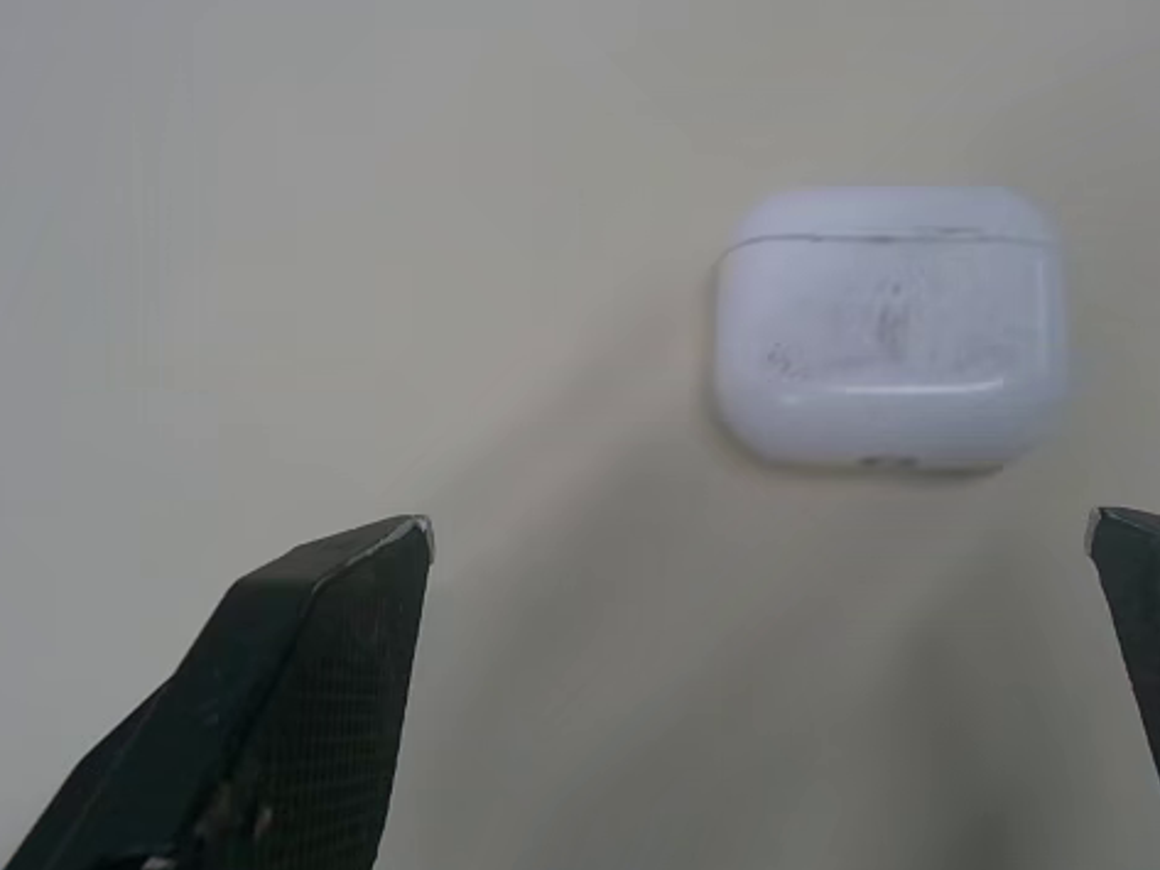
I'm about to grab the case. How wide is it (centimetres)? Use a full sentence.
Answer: From the image, the width of the case is estimated at 4.7 centimeters.
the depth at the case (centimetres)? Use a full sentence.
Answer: In camera coordinates, the case has a depth of 12.5 centimeters.
